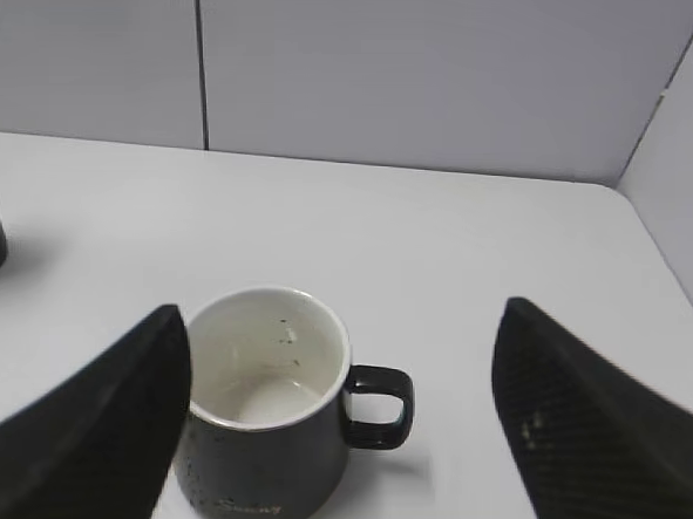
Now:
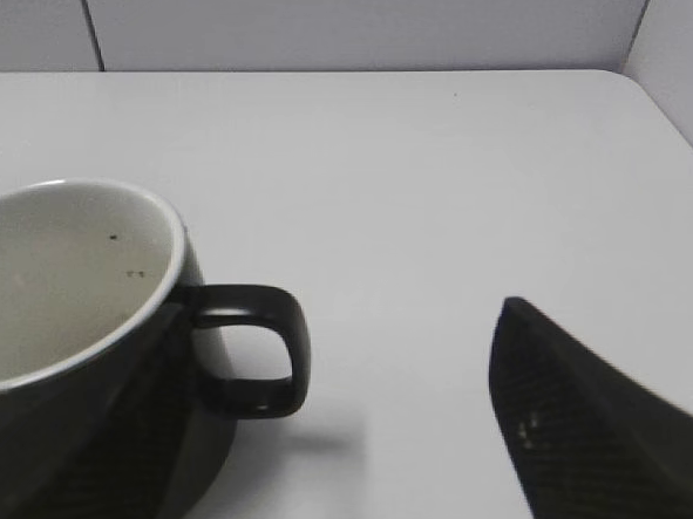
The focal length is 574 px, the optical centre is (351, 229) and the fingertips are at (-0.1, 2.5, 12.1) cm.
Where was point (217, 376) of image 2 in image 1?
[349, 420]
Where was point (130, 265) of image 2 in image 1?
[285, 337]
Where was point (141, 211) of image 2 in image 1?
[310, 308]
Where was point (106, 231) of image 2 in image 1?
[279, 317]
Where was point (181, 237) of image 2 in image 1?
[345, 332]
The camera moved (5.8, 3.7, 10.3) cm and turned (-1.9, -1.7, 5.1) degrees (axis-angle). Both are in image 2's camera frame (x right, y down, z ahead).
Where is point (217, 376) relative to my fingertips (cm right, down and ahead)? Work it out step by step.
Same point in image 1: (349, 420)
Lens distortion: small
Without the rotation = (349, 420) rotated by (1.9, 1.7, -5.1) degrees = (382, 398)
Parallax in x = 382 - 217 = 165 px
Pixels from centre = 382 - 351 = 31 px
Depth = (focal length * move right - pixels from centre * move ahead) / parallax = (574 * 5.8 - 31 * 10.3) / 165 = (3329.2 - 319.3) / 165 = 3009.9 / 165 = 18.2 cm
Right of the camera = (x - centre x) * depth / focal length = (217 - 351) * 18.2 / 574 = -4.2 cm
Down from the camera = (y - centre y) * depth / focal length = (376 - 229) * 18.2 / 574 = 4.7 cm
From the fingertips = (right, down, depth) - fingertips = (-4.2, 4.7, 18.2) - (-0.1, 2.5, 12.1) = (-4.1, 2.2, 6.1) cm
If I closed now, would that point be between the fingertips? no
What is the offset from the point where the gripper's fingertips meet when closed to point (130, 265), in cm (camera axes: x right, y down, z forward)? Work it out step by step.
Same point in image 1: (285, 337)
Lens distortion: small
Without the rotation = (285, 337) rotated by (1.9, 1.7, -5.1) degrees = (311, 322)
Parallax in x = 311 - 130 = 181 px
Pixels from centre = 311 - 351 = -40 px
Depth = (focal length * move right - pixels from centre * move ahead) / parallax = (574 * 5.8 - (-40) * 10.3) / 181 = (3329.2 - (-412)) / 181 = 3741.2 / 181 = 20.7 cm
Right of the camera = (x - centre x) * depth / focal length = (130 - 351) * 20.7 / 574 = -8.0 cm
Down from the camera = (y - centre y) * depth / focal length = (265 - 229) * 20.7 / 574 = 1.3 cm
From the fingertips = (right, down, depth) - fingertips = (-8.0, 1.3, 20.7) - (-0.1, 2.5, 12.1) = (-7.9, -1.2, 8.6) cm
If I closed now, would that point be between the fingertips? no
